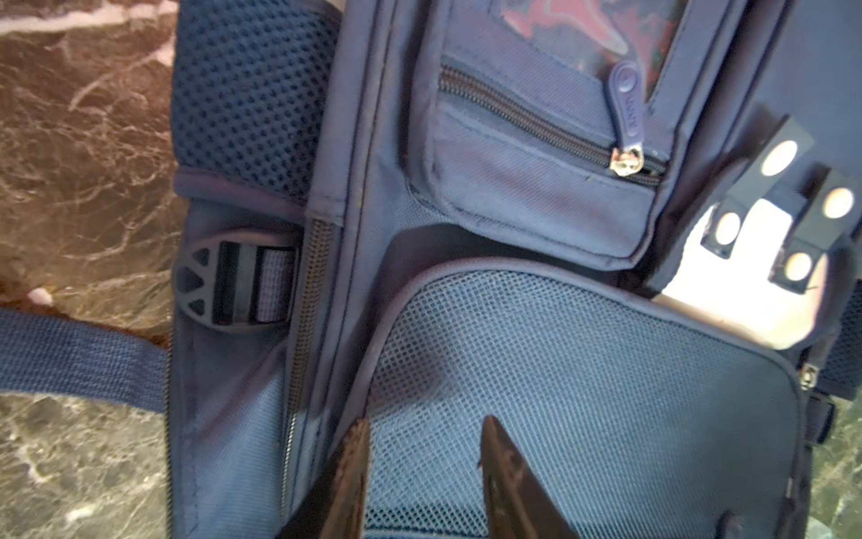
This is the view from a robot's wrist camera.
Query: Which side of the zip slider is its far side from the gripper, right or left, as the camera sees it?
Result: Right
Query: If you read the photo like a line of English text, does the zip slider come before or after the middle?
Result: After
